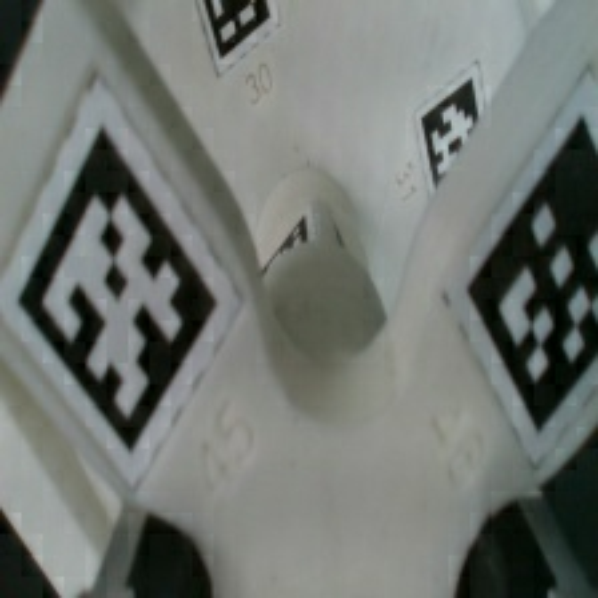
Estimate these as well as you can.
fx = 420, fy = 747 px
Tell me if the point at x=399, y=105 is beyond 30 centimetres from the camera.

no

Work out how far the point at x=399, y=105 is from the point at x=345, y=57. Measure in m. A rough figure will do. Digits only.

0.02

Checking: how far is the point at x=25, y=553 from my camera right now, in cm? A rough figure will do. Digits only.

19

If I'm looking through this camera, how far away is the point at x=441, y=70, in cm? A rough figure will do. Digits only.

15

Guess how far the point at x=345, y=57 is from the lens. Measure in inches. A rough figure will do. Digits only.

6

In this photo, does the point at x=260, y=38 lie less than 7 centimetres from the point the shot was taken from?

no

